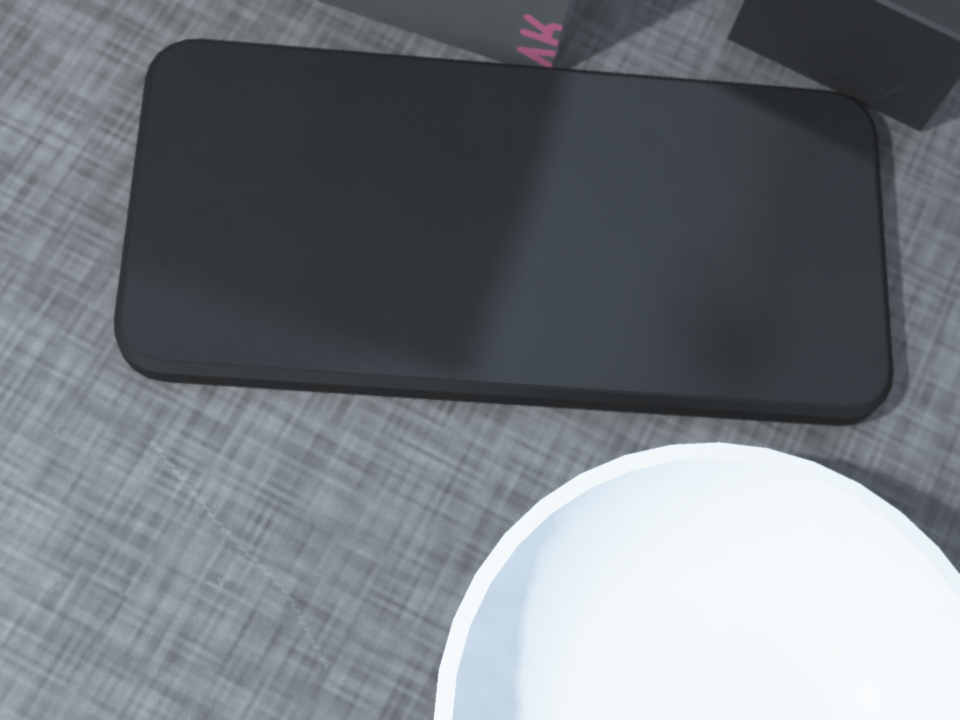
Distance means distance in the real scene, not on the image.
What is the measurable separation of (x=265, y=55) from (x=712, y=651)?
150 mm

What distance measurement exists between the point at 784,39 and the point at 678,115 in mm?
31

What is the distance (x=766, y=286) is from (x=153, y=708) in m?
0.144

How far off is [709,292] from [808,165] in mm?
38

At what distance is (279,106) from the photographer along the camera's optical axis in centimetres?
31.7

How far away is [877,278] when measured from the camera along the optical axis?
317 mm

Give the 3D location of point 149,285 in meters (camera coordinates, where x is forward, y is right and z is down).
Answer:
(0.301, -0.064, -0.014)

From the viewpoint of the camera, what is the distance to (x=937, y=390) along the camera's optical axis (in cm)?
31.8

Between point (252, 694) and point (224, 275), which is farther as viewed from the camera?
point (224, 275)

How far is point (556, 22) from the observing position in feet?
1.035

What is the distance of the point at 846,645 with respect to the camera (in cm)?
28.9

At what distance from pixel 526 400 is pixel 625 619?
1.83 inches

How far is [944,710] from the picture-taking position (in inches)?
10.93

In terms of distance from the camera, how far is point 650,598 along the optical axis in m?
0.291

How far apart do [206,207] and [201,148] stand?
1.3 centimetres

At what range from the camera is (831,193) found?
0.323 meters

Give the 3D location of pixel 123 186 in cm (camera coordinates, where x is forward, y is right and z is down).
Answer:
(31.7, -7.3, -3.5)

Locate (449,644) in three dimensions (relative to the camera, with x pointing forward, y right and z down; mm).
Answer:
(262, -5, 48)

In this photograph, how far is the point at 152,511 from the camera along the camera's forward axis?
293 millimetres
